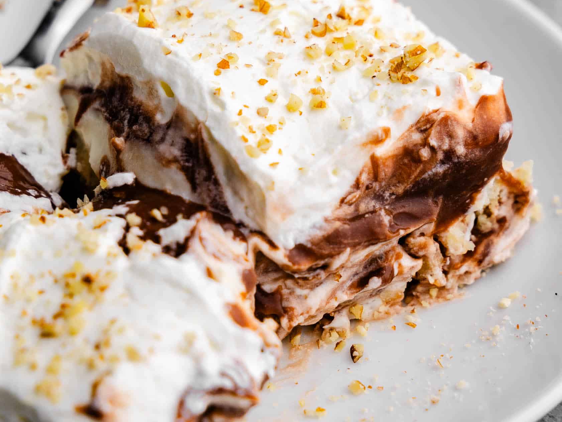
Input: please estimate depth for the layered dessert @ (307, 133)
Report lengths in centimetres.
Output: 21.0 cm
